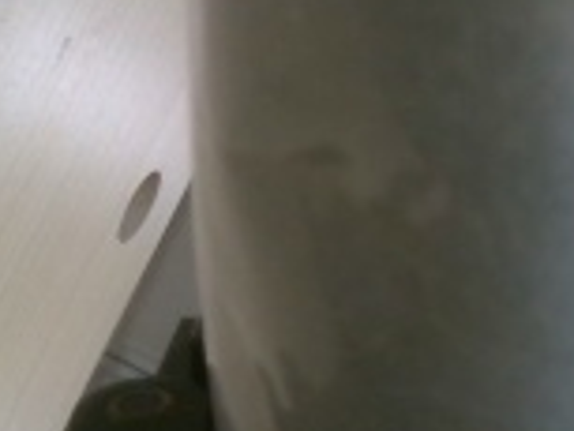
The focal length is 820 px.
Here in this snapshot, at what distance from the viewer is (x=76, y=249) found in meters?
0.440

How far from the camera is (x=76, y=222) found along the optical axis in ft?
1.387

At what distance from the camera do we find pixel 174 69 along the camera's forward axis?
1.462ft

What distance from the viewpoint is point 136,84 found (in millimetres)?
408

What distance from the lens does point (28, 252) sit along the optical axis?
15.03 inches

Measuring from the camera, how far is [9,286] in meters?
0.383

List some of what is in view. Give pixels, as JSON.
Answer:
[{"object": "bag", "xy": [542, 234]}]

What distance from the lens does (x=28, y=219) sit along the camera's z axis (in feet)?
1.196
